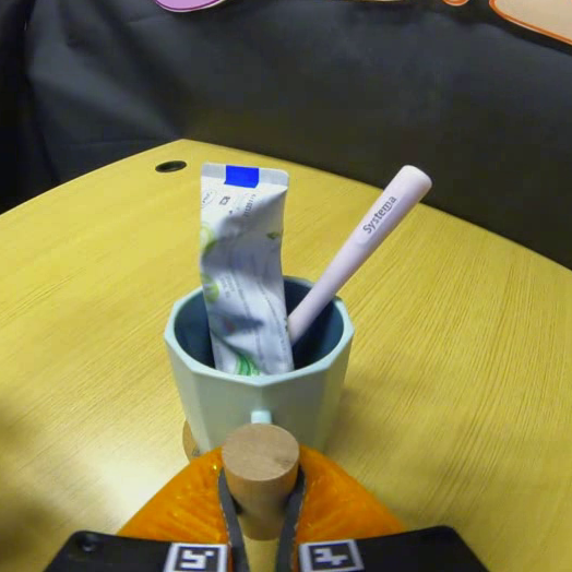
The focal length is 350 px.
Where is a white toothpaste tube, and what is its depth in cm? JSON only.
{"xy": [243, 190], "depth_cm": 11.1}
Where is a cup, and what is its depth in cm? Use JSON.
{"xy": [287, 400], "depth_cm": 10.5}
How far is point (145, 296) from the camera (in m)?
0.267
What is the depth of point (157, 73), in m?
0.513
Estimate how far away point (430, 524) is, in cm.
12.8
